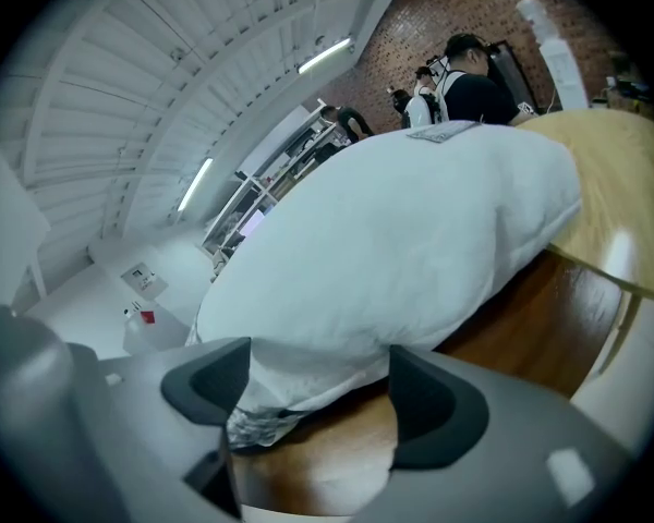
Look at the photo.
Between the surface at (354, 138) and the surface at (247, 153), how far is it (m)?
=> 2.62
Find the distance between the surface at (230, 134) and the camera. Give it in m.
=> 2.55
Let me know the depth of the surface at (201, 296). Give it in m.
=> 2.40
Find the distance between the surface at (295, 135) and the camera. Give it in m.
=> 2.90
